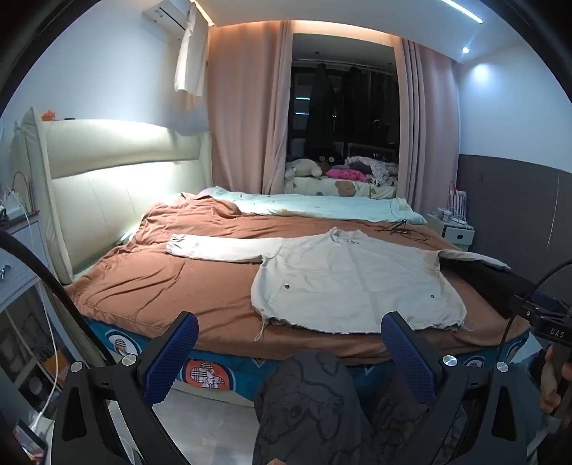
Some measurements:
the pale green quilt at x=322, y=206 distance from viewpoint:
1.54 meters
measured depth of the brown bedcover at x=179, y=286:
0.60 meters
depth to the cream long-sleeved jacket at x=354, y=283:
0.66 meters
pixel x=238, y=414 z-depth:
0.58 meters
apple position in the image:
No apple in this image
